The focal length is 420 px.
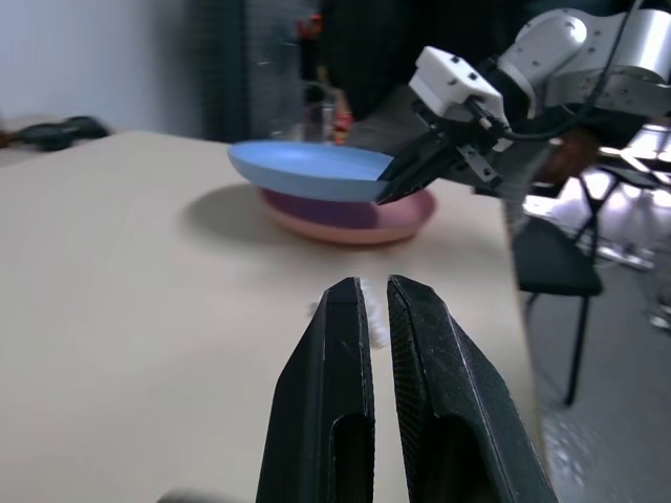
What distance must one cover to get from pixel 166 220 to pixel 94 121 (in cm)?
47.0

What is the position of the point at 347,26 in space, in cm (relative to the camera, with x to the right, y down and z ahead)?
(2.2, -44.3, 80.2)

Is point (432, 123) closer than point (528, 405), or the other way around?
point (528, 405)

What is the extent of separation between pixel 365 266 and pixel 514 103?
7.48 inches

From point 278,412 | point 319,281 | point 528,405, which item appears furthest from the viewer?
point 319,281

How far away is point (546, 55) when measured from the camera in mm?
334

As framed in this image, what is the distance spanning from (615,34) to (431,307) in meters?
0.351

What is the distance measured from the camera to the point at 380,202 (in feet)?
1.224

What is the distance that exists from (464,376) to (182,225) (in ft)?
1.240

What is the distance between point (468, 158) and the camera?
0.333m

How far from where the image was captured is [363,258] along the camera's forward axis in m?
0.369

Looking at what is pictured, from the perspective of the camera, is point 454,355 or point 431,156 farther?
point 431,156

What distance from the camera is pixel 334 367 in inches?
2.54

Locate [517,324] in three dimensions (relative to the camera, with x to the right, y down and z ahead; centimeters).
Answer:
(13.7, 5.5, 31.2)

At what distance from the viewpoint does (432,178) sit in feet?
1.188

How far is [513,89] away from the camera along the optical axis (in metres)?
0.346

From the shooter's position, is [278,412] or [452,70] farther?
[452,70]

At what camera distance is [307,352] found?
70 mm

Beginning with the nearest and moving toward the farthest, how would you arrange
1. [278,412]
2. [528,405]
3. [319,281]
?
[278,412]
[528,405]
[319,281]

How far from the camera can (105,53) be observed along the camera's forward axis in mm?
861

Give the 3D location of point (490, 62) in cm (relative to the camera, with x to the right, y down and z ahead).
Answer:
(13.4, -16.7, 35.9)

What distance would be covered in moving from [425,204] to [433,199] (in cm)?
1.1

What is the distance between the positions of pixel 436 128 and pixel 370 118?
0.549 meters
